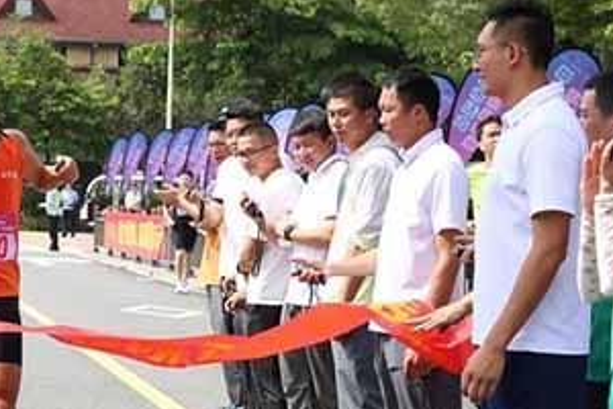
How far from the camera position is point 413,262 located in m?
6.67

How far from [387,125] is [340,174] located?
58.5 inches

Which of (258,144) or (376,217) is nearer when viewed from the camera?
(376,217)

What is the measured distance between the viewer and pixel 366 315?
6728 mm

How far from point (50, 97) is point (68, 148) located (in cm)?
211

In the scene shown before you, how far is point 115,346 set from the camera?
22.8ft

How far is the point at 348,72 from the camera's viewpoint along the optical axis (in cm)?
781

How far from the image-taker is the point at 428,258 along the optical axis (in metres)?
6.64

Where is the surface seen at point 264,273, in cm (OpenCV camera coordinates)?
(-23, 37, 957)

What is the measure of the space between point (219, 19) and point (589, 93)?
54.3 metres

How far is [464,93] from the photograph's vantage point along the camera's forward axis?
2458 centimetres

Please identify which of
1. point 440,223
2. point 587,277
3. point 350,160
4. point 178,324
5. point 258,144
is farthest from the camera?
point 178,324

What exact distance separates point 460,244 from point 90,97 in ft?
206

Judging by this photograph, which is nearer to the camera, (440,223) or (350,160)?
(440,223)

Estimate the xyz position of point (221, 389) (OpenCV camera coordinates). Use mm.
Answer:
(-666, 1453, 13936)

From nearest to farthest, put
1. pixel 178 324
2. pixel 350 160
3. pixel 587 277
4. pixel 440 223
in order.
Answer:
pixel 587 277 < pixel 440 223 < pixel 350 160 < pixel 178 324

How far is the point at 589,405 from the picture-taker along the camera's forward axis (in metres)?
5.97

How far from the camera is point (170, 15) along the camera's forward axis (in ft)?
194

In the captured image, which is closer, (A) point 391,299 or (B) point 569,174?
(B) point 569,174

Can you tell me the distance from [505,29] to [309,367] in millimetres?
3577

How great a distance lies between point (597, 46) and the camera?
1718 inches

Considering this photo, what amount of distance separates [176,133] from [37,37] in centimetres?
3165

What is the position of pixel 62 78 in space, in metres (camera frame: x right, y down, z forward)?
(-9.39, -4.83, 68.54)
